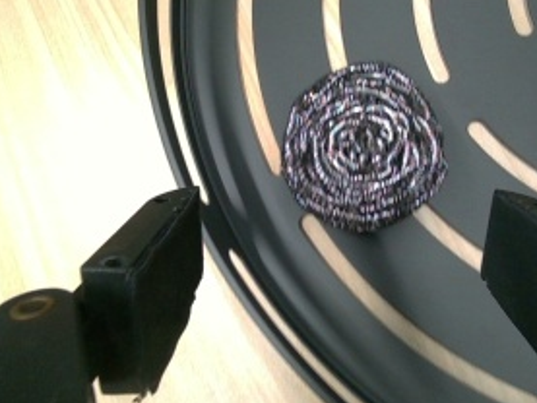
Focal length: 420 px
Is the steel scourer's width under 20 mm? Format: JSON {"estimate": false}
